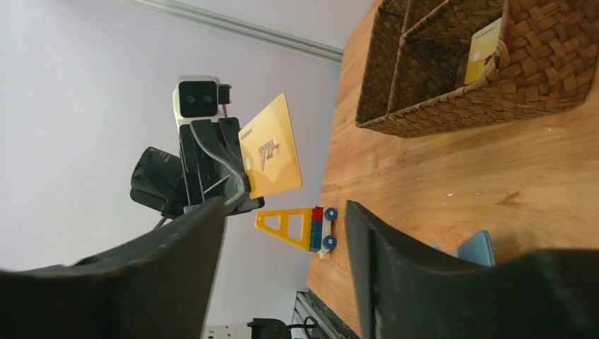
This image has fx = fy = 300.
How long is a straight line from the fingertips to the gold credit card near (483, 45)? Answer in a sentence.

That's about 269 millimeters.

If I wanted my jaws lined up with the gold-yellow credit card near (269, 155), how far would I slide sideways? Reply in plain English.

For the gold-yellow credit card near (269, 155): 12 millimeters to the left.

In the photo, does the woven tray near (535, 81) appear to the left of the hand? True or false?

False

